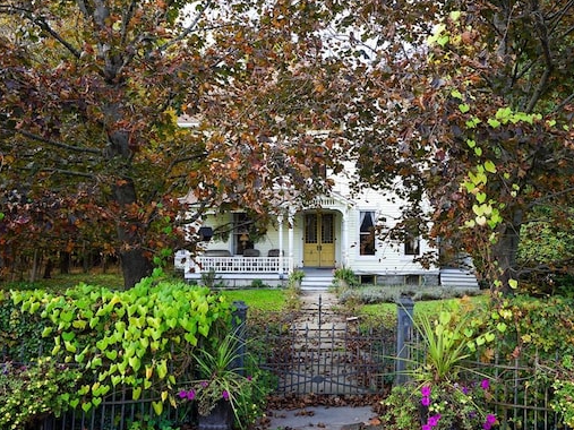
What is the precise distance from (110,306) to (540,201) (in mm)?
4407

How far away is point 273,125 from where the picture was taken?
17.2ft

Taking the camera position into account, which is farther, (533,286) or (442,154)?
(533,286)

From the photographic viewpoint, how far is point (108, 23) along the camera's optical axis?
17.7ft

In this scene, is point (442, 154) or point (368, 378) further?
point (368, 378)

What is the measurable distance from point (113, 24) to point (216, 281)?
1389 centimetres

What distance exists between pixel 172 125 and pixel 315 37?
80.0 inches

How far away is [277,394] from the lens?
5.98 m

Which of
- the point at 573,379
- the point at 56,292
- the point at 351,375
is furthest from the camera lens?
the point at 351,375

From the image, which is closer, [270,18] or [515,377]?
[515,377]

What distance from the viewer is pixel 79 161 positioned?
5812 mm

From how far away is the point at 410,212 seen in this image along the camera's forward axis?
7075 millimetres

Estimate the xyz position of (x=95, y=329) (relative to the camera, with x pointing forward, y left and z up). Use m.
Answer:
(4.33, 1.68, -1.01)

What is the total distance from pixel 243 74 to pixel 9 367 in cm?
406

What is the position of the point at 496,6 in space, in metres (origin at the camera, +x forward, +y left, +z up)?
(5.20, -2.34, 2.34)

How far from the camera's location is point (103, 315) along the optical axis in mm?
4267

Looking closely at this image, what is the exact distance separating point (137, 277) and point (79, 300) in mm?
2064

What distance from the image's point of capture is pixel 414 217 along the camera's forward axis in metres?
6.84

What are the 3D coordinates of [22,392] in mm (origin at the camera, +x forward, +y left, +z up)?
(4019, 2137, -1433)

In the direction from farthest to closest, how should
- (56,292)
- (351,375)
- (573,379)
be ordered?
(351,375) → (56,292) → (573,379)

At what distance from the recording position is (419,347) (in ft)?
15.7

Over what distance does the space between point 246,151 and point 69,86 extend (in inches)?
79.5

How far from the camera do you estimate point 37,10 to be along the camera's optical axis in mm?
5502
